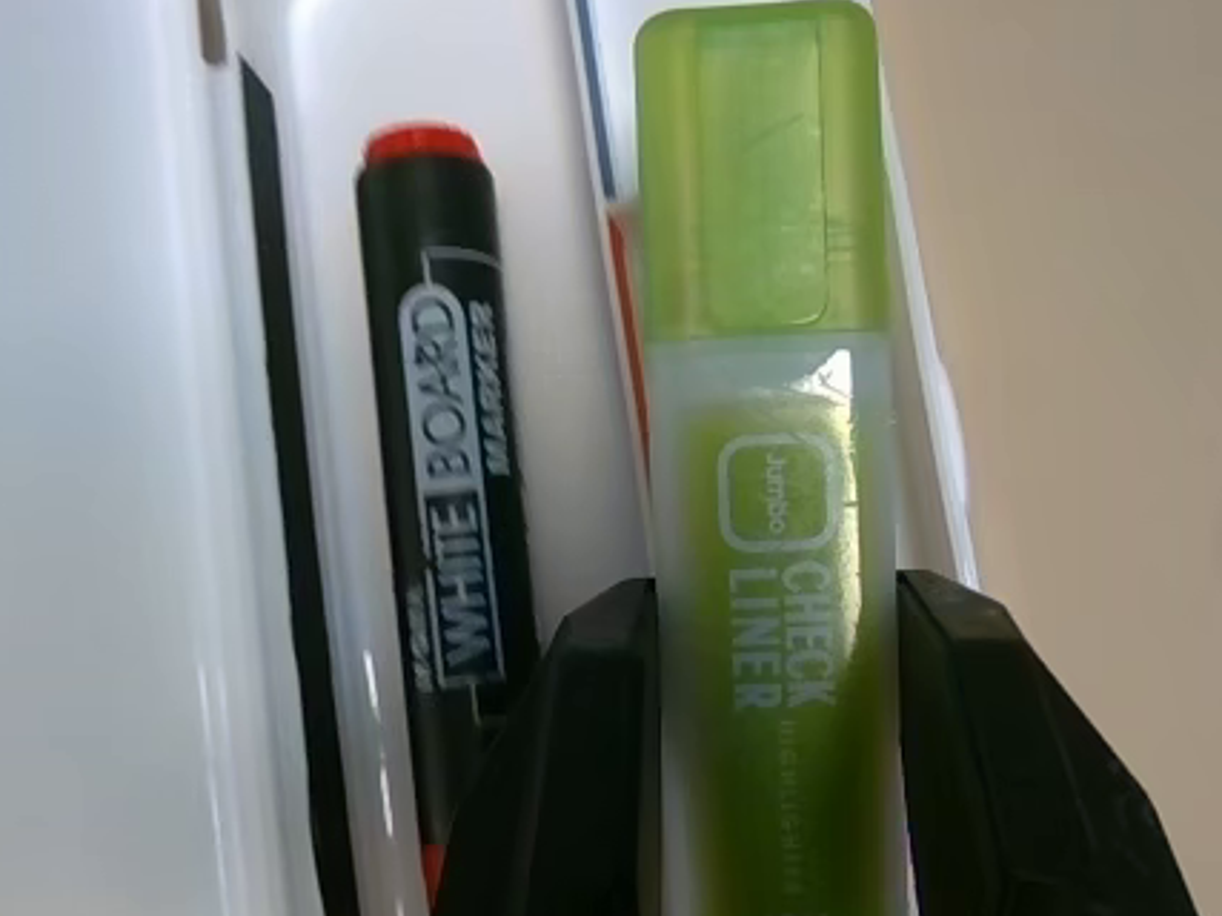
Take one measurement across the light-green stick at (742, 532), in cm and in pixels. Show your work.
True size ≈ 2.4 cm
Endpoints: (655, 536), (893, 527)
Size in pixels = √((893 − 655)² + (536 − 527)²) = 238 px
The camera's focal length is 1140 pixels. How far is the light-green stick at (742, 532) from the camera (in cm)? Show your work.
Depth = focal length × true size ÷ size in pixels = 1140 × 2.4 ÷ 238 = 11.5 cm
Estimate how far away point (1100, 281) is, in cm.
14.9
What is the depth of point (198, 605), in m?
0.136
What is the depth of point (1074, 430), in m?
0.147
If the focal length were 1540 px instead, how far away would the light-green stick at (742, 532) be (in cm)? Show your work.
Depth = focal length × true size ÷ size in pixels = 1540 × 2.4 ÷ 238 = 15.5 cm
